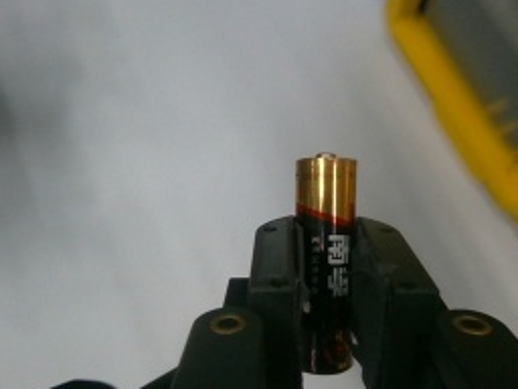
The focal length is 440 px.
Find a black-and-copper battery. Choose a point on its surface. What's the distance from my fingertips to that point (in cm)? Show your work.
Where the fingertips would meet: pixel (315, 258), depth ≈ 11.2 cm
Black-and-copper battery: pixel (326, 171), depth ≈ 9.5 cm
Ahead = object depth - fingertip depth = 9.5 - 11.2 = -1.7 cm
Right of the fingertips ≈ 0.1 cm
Down from the fingertips ≈ -2.0 cm
Total distance = √(ahead² + right² + down²) = √((-1.7)² + 0.1² + (-2.0)²) = 2.6 cm
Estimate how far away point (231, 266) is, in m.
0.263
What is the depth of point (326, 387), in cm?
24.4
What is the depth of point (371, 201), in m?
0.274
